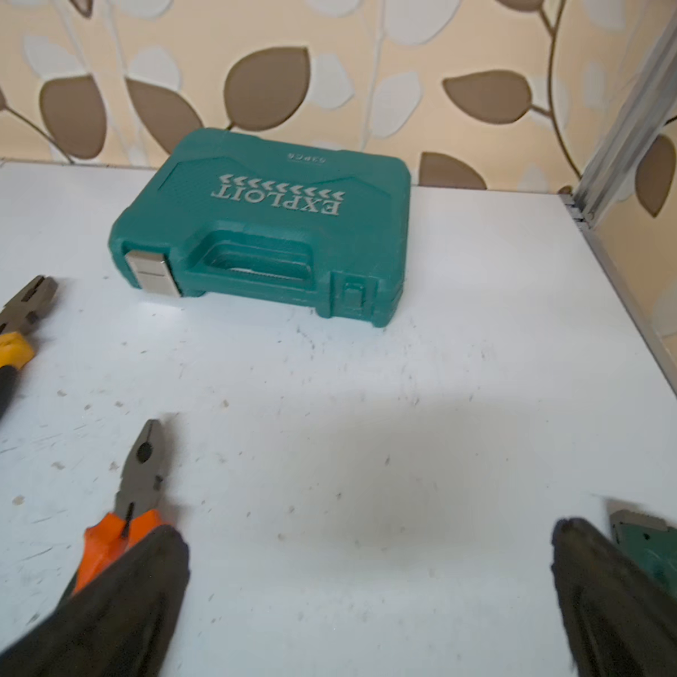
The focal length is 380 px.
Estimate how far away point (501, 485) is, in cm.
27.2
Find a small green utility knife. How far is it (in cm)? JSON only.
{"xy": [674, 568], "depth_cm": 23.3}
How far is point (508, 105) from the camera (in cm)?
45.4
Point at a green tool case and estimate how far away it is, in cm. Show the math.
Pixel: (265, 229)
Endpoints: (130, 203), (407, 244)
Size in the image = sqrt((407 - 130)^2 + (244 - 203)^2) = 280 px
Actual size ≈ 24.6 cm
Distance from the camera = focal length * actual size / size in the image = 380 * 24.6 / 280 = 33.4 cm
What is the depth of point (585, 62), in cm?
42.6
